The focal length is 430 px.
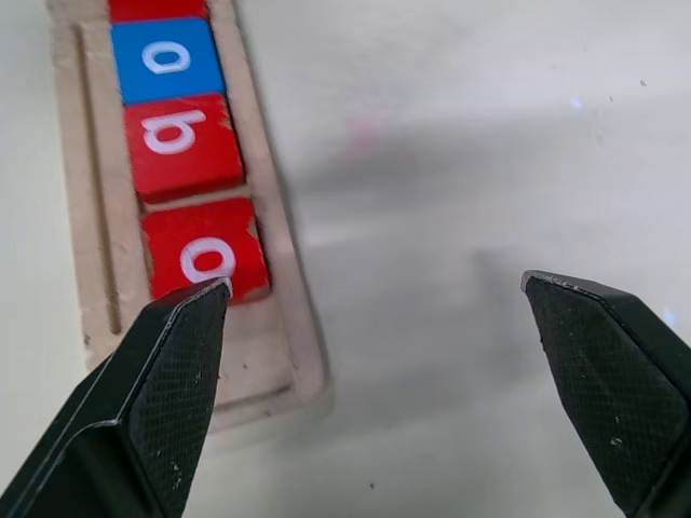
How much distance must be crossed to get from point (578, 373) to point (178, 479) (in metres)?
0.075

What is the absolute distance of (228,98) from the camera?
15.7cm

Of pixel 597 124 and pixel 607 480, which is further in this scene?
pixel 597 124

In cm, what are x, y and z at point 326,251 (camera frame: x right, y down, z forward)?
(-0.5, -0.2, 15.0)

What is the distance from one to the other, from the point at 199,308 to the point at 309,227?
0.074 metres

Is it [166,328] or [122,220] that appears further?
[122,220]

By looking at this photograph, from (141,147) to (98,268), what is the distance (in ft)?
0.134

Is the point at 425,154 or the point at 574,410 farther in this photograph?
the point at 425,154

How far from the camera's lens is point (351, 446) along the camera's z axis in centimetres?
13.2

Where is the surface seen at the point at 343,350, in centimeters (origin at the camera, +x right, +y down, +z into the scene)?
(0.1, 3.0, 14.0)

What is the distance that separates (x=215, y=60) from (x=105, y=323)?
0.097 metres

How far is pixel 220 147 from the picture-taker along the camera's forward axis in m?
0.139

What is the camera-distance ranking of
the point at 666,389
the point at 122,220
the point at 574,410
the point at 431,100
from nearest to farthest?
the point at 666,389
the point at 574,410
the point at 122,220
the point at 431,100

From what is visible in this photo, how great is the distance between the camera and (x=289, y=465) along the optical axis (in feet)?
0.416

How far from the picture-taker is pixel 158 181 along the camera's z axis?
132 millimetres

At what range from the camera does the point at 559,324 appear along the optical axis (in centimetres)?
8.8

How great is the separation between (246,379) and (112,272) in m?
0.054

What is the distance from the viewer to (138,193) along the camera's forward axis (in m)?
0.132

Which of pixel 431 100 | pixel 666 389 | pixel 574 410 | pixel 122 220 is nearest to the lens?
pixel 666 389

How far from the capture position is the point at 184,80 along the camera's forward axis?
5.72 inches

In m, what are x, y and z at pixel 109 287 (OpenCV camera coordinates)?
(-0.072, 0.009, 0.132)

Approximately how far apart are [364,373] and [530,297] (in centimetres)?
6.1

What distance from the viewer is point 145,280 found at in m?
0.132
